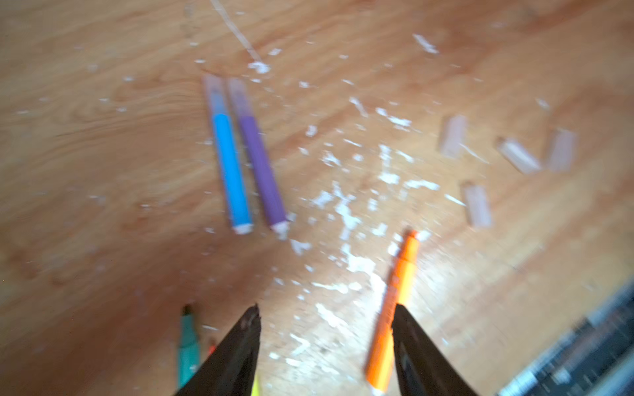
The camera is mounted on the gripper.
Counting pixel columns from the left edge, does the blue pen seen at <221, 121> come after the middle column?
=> no
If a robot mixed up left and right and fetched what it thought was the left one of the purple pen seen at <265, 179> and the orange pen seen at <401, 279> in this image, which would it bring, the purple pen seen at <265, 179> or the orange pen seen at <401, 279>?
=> the orange pen
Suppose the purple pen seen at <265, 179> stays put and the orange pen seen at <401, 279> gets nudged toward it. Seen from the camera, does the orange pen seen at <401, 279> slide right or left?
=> left
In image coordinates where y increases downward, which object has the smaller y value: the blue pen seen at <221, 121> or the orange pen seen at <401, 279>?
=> the blue pen
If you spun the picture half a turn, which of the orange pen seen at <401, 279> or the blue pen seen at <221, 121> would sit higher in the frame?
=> the orange pen
